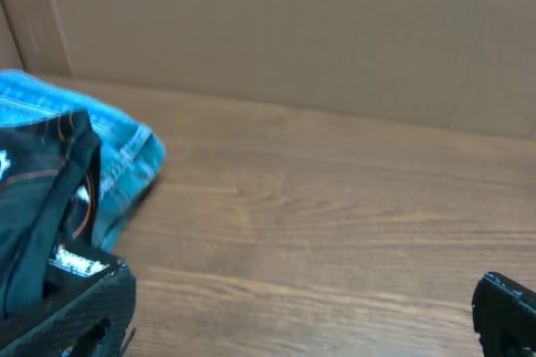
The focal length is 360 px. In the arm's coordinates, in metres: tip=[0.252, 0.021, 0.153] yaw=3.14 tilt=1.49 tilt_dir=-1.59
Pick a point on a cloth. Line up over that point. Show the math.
Cloth: pixel (4, 98)
Spot straight below the gripper: below the picture
Gap right in the picture ≈ -0.260 m
Gap up in the picture ≈ 0.235 m
Picture right, in the arm's axes = (cos(yaw), sin(yaw)) = (cos(3.14), sin(3.14)) = (-1.000, 0.002)
Picture up, in the arm's axes = (-sin(yaw), cos(yaw)) = (-0.002, -1.000)
Move = gap right × picture right + gap up × picture up = -0.260 × (-1.000, 0.002) + 0.235 × (-0.002, -1.000) = (0.260, -0.236) m
Goal = tip + move = (0.252, 0.021) + (0.260, -0.236) = (0.512, -0.215) m
Distance to move = √(0.260² + (-0.236)²) = 0.351 m
Lined up to begin with (within 0.02 m)? 0.351 ≥ 0.02, so no
